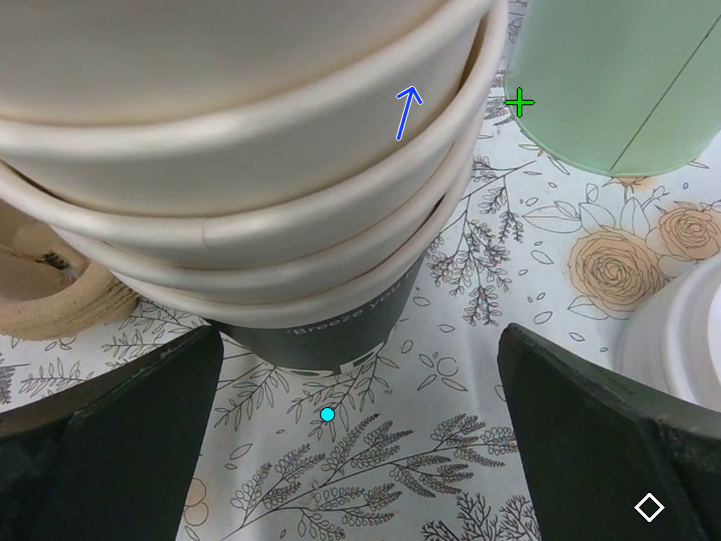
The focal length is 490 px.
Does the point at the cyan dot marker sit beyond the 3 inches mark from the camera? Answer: yep
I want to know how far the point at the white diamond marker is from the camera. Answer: 2.8 inches or so.
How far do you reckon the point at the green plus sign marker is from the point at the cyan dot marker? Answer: Approximately 6.8 inches.
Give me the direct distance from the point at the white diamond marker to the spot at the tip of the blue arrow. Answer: Roughly 2.7 inches.
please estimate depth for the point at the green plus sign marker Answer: Somewhere near 9.4 inches.
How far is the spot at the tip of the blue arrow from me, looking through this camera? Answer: Somewhere near 2.5 inches.
